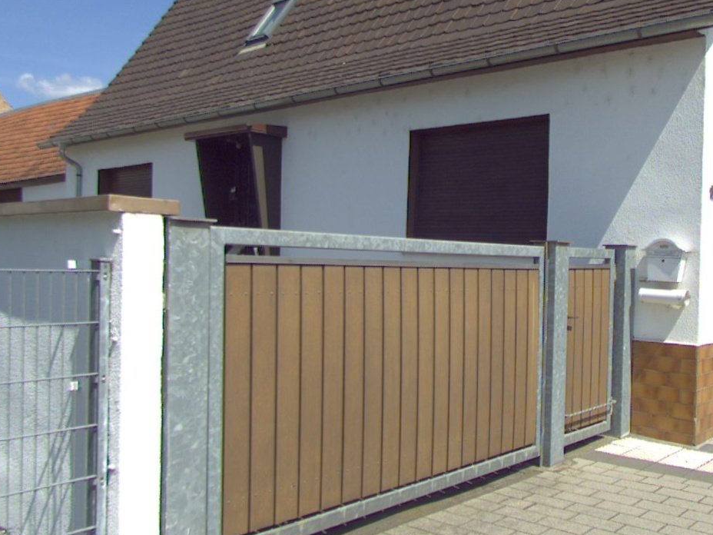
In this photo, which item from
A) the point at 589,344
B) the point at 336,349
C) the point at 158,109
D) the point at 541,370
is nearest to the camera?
the point at 336,349

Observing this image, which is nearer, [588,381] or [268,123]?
[588,381]

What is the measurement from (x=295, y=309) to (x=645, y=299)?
397 cm

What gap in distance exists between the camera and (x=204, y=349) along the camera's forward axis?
3367 millimetres

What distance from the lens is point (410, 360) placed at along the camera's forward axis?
14.8 feet

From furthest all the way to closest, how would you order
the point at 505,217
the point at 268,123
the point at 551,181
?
the point at 268,123, the point at 505,217, the point at 551,181

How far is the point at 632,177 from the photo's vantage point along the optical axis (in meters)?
6.69

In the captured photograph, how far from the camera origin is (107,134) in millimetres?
12671

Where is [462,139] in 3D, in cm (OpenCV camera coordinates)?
(115, -133, 818)

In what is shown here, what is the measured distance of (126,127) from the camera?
39.6 feet

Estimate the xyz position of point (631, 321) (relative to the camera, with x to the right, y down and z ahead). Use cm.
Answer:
(243, 46, 657)

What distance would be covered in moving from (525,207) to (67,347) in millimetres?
5120

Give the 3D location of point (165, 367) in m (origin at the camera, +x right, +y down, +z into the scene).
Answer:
(-0.79, 0.40, 3.25)

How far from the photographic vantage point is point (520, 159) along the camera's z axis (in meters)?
7.61

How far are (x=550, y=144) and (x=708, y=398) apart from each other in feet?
8.69

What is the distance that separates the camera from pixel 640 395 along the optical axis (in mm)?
6553

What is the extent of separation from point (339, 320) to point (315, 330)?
0.21 meters

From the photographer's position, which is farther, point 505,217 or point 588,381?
point 505,217

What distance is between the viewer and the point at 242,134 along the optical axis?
10.0m

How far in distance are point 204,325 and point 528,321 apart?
110 inches

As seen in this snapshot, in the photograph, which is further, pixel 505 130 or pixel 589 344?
pixel 505 130

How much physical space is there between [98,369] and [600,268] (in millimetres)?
4406

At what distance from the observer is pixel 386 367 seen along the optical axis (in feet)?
14.1
